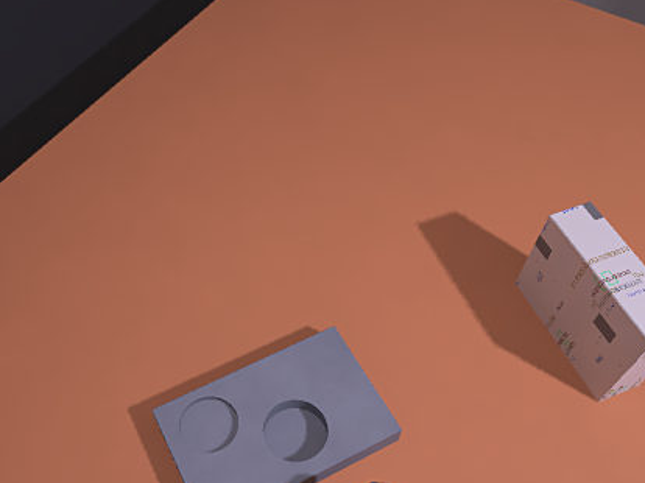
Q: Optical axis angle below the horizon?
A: 53 degrees.
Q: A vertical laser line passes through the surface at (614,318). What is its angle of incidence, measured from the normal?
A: 90 degrees.
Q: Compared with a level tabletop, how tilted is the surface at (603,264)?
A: 0 degrees.
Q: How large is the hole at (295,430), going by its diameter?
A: 45 millimetres.
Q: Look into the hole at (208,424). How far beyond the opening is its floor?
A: 5 millimetres.
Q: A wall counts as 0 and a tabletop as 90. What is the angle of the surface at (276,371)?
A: 90 degrees.
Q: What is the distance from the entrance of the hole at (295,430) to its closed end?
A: 15 millimetres.
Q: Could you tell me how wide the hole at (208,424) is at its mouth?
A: 41 millimetres.
